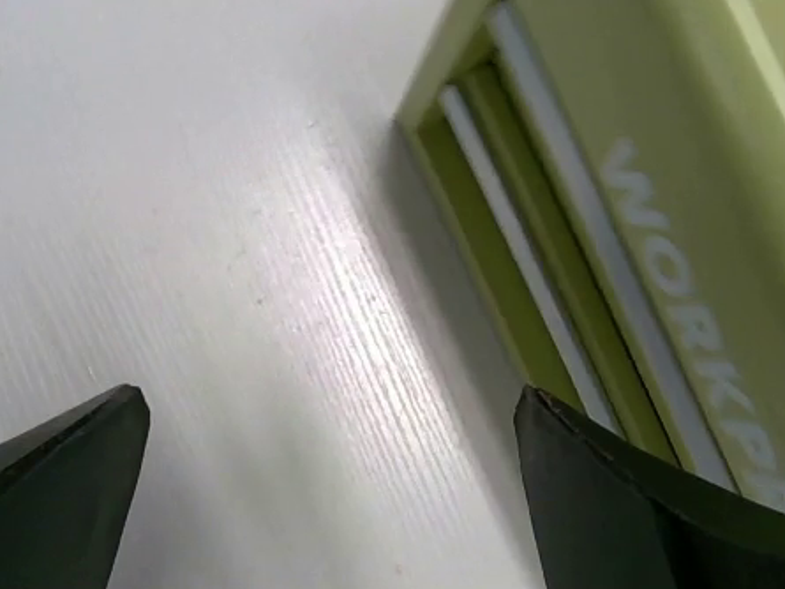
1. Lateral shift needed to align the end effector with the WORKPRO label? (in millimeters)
Right 93mm.
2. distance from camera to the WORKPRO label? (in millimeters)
182mm.
